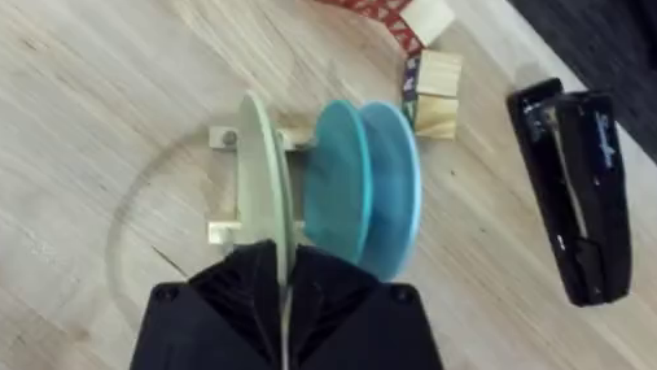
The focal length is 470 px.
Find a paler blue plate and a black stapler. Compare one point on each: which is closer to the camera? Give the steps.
Paler blue plate: at (394, 172), depth ≈ 26.3 cm
Black stapler: at (579, 191), depth ≈ 34.5 cm
Compare the depths: 26.3 < 34.5
Answer: paler blue plate
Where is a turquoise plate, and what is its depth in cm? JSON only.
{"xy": [338, 185], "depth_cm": 28.2}
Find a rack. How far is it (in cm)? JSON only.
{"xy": [227, 178], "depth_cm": 34.9}
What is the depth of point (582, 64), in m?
1.288
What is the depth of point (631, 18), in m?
1.285
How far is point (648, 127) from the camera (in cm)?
133.4
